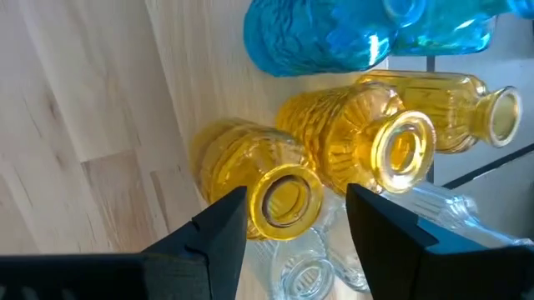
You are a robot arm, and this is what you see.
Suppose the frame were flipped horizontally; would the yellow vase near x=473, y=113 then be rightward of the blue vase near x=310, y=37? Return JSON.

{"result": "no"}

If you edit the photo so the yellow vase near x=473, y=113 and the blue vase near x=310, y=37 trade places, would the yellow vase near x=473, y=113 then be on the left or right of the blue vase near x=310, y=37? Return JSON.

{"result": "left"}

